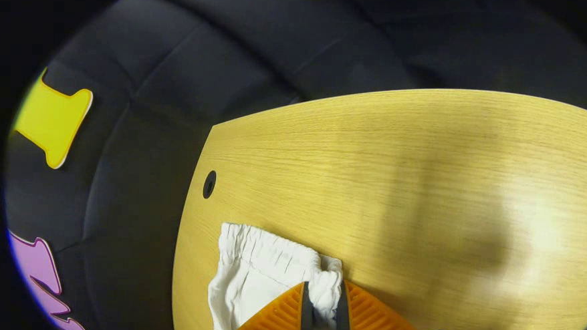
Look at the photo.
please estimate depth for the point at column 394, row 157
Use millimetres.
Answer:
approximately 150 mm
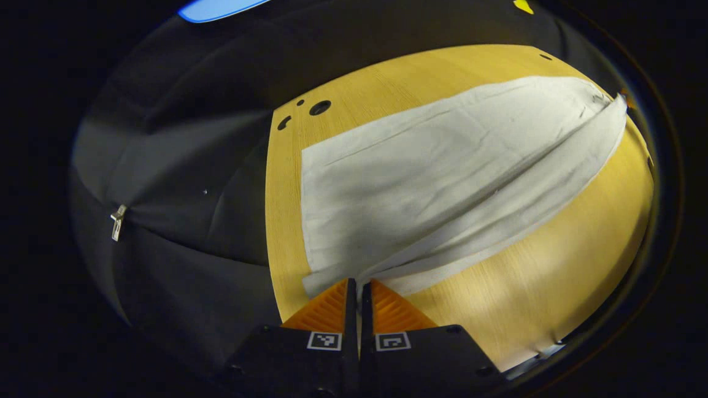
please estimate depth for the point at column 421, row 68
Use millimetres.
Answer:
approximately 371 mm
